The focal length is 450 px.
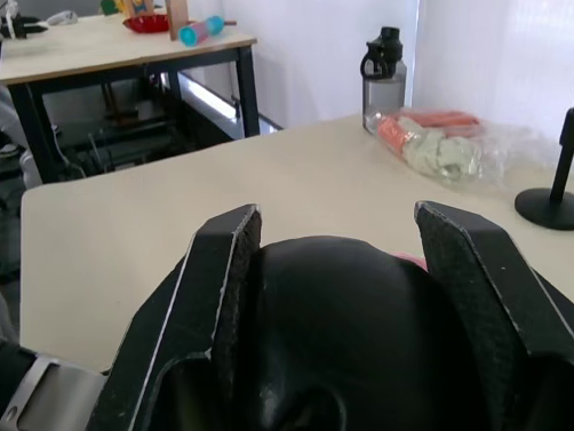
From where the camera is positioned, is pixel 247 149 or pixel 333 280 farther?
pixel 247 149

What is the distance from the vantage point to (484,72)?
0.904m

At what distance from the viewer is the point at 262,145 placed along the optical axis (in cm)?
90.1

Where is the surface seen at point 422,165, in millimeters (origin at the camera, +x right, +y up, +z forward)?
(225, 84, 729)

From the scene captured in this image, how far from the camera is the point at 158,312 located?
0.213 feet

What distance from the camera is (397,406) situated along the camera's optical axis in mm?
63

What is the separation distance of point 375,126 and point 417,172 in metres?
0.147

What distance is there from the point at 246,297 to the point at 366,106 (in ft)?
2.832

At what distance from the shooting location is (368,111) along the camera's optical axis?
0.888 m

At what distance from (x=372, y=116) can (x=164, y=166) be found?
0.418 meters

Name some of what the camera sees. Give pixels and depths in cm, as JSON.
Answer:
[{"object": "black T-handle", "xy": [353, 341], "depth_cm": 6.8}]

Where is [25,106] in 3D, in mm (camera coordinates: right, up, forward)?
(-807, 336, 1362)

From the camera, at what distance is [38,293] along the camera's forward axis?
0.565 m

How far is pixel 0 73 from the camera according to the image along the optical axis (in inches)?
53.22

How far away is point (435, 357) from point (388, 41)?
855mm

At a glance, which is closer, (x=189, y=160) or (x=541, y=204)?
(x=541, y=204)

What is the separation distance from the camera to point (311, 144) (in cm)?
88.9

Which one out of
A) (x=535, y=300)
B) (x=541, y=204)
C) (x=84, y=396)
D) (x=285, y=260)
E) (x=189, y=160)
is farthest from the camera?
(x=189, y=160)
